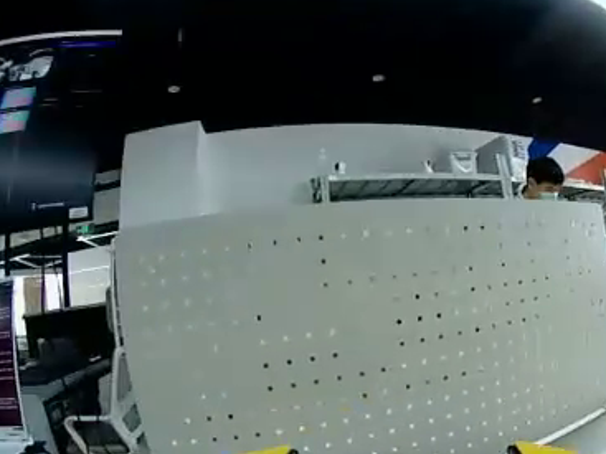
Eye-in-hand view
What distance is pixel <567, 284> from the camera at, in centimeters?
approximately 39.7 centimeters
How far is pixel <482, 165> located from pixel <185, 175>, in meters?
approximately 2.576 meters
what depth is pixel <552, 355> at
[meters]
approximately 0.374 meters
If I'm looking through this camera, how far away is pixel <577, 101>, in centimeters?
approximately 264.8 centimeters
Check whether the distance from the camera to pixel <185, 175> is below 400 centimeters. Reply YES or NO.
YES
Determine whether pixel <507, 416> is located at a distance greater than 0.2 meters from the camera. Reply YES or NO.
YES
